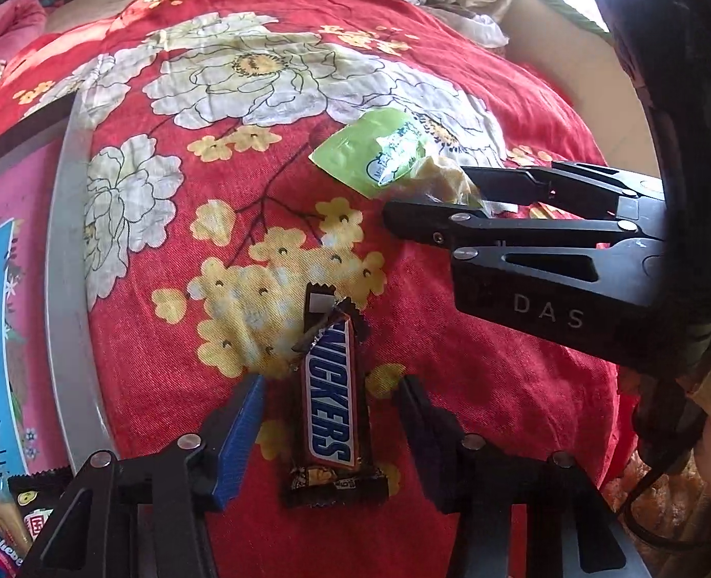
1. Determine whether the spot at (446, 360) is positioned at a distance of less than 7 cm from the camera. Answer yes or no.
No.
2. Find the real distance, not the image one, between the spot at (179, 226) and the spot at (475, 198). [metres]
0.144 m.
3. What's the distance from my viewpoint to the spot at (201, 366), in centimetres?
10.5 cm.
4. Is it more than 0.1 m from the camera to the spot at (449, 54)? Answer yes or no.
Yes.
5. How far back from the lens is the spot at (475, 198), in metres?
0.151 m.
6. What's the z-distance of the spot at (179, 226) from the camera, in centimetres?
12.2 cm.
